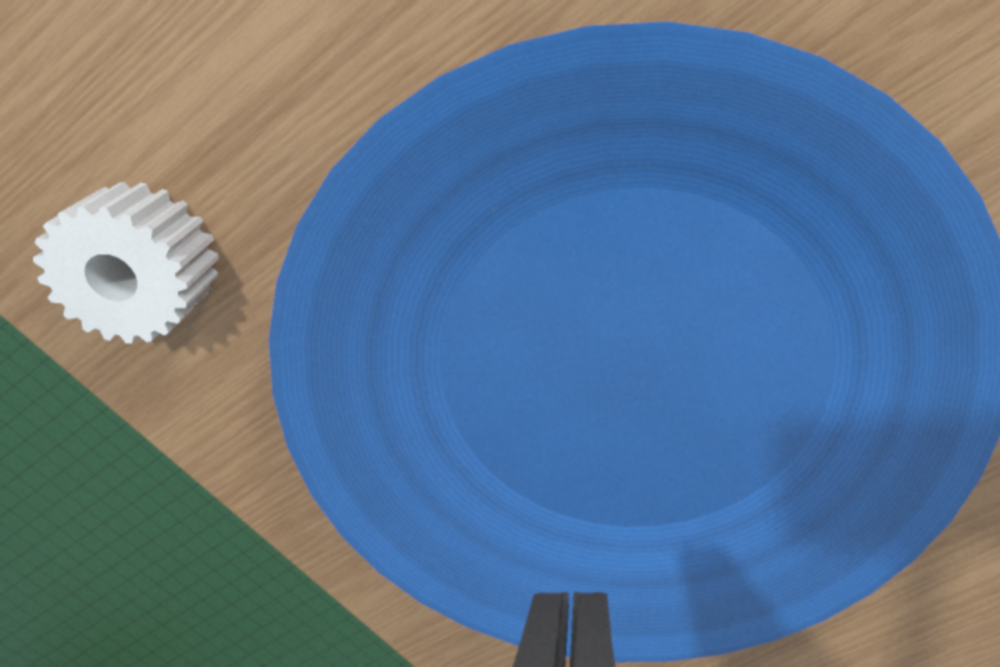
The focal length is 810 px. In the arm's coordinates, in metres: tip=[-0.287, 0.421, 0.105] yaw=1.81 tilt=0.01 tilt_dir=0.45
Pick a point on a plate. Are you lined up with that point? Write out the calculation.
Plate: at (645, 338)
Where the gripper would land: (585, 336)
Error right in the picture ≈ 0.018 m
Error up in the picture ≈ -0.001 m
Picture right, in the arm's axes = (cos(yaw), sin(yaw)) = (cos(1.81), sin(1.81)) = (-0.237, 0.972)
Picture up, in the arm's axes = (-sin(yaw), cos(yaw)) = (-0.972, -0.237)
Move = error right × picture right + error up × picture up = 0.018 × (-0.237, 0.972) + (-0.001) × (-0.972, -0.237) = (-0.003, 0.018) m
Target = tip + move = (-0.287, 0.421) + (-0.003, 0.018) = (-0.290, 0.439) m
Distance to move = √((-0.003)² + 0.018²) = 0.018 m
Lined up (within 0.02 m)? 0.018 < 0.02, so yes
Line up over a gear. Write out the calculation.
Gear: at (143, 243)
Where the gripper would land: (585, 336)
Error right in the picture ≈ -0.121 m
Error up in the picture ≈ 0.041 m
Picture right, in the arm's axes = (cos(yaw), sin(yaw)) = (cos(1.81), sin(1.81)) = (-0.237, 0.972)
Picture up, in the arm's axes = (-sin(yaw), cos(yaw)) = (-0.972, -0.237)
Move = error right × picture right + error up × picture up = -0.121 × (-0.237, 0.972) + 0.041 × (-0.972, -0.237) = (-0.011, -0.127) m
Target = tip + move = (-0.287, 0.421) + (-0.011, -0.127) = (-0.298, 0.294) m
Distance to move = √((-0.011)² + (-0.127)²) = 0.127 m
Lined up to begin with (within 0.02 m)? 0.127 ≥ 0.02, so no
